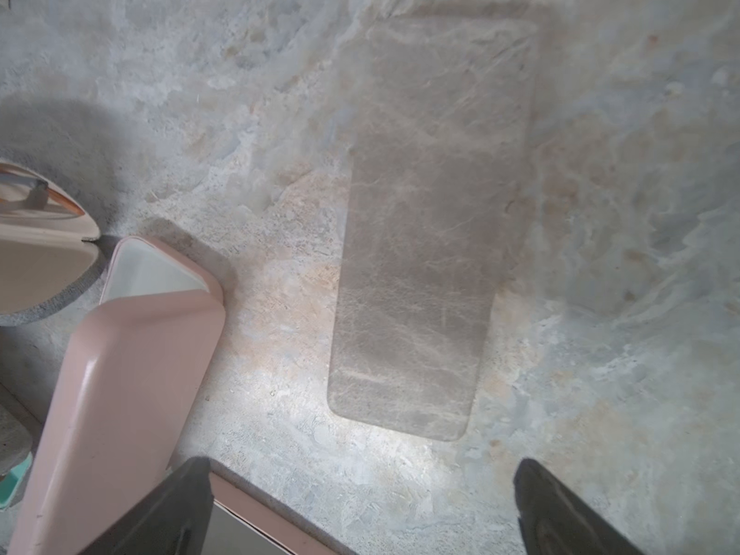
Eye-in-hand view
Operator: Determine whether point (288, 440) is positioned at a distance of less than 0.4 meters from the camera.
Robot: Yes
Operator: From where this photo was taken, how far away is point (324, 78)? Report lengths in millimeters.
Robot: ~174 millimeters
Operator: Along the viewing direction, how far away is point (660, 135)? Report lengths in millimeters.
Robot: ~144 millimeters
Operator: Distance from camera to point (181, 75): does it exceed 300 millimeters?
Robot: No
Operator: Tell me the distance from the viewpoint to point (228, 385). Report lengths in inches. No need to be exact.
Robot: ~8 inches
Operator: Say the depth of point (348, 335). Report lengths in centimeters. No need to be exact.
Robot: ~15 centimeters
